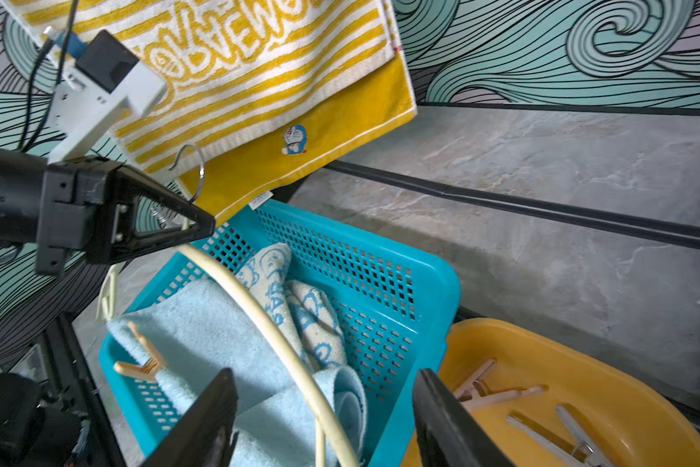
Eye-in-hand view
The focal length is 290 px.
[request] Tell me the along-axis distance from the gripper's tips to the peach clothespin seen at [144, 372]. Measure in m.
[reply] Roughly 0.140 m.
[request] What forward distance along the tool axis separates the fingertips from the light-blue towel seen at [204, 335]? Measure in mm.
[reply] Close to 188 mm.
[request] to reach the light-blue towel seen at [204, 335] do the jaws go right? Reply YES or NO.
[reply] NO
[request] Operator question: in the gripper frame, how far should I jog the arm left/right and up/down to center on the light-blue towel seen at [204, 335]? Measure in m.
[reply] The sideways and vertical offset from the gripper's axis to the light-blue towel seen at [204, 335] is 0.139 m left and 0.180 m down.
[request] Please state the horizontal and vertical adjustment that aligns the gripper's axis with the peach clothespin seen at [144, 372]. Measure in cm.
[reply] To center the peach clothespin seen at [144, 372] on the tool axis, the gripper moves 18.5 cm left and 18.0 cm down.
